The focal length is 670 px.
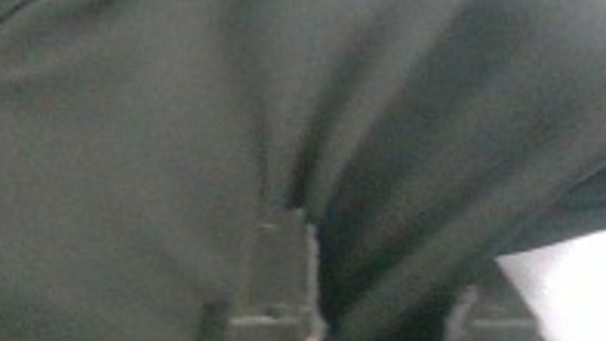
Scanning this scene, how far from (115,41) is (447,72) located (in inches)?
3.12

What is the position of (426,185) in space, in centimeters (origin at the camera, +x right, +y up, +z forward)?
(1.7, -0.2, 9.5)

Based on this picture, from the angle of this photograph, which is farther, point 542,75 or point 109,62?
point 109,62

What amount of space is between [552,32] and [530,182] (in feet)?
0.074

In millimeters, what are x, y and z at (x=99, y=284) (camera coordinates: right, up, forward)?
(-35, -20, 114)

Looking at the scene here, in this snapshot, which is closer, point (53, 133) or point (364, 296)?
point (364, 296)

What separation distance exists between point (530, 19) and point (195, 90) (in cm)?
5.9

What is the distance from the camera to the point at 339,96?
0.343ft

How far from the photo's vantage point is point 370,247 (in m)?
0.095

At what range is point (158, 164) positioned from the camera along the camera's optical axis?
0.396 feet

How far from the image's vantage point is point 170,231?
0.115 metres

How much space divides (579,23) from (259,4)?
0.189 ft

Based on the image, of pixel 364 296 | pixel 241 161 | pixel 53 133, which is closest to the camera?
pixel 364 296

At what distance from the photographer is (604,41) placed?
9.6cm

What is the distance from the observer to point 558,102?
0.094 metres

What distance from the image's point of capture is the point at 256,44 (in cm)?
12.4

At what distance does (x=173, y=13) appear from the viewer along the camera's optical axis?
14.0 cm

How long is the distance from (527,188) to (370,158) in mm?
22

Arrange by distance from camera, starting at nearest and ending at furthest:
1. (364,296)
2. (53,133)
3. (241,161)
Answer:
(364,296), (241,161), (53,133)

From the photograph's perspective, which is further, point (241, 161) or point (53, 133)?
point (53, 133)

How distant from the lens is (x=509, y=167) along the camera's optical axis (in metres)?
0.093

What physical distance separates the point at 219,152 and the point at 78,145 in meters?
0.033

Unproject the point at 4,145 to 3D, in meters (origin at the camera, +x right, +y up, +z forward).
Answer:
(-0.063, 0.005, 0.140)
